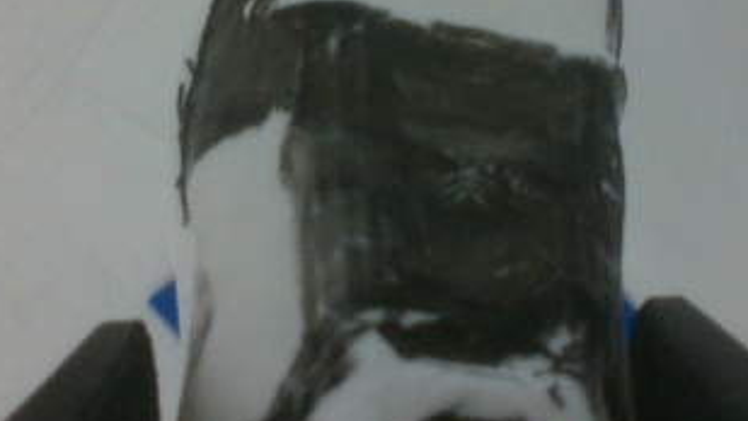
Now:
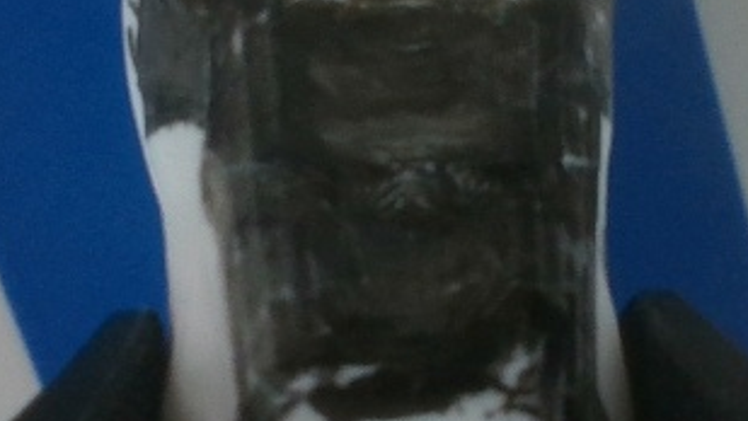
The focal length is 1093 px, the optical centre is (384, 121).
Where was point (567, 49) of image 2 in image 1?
moved
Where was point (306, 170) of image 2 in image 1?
moved
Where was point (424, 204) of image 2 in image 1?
moved
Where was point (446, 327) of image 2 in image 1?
moved
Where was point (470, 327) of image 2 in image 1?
moved
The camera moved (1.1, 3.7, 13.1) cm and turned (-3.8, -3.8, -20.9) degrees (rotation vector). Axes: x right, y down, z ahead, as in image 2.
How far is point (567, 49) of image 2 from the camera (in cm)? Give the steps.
Match in image 1: it moved, so can't triangulate
Estimated depth ≈ 10.1 cm
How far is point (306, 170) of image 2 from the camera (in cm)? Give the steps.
Match in image 1: it moved, so can't triangulate
Estimated depth ≈ 9.4 cm
